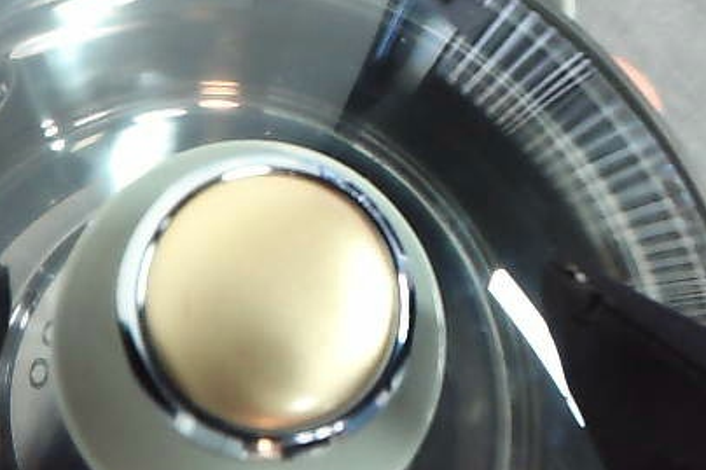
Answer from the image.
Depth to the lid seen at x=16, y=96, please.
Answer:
About 0.224 m
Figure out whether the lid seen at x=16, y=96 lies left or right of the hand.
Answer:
Left
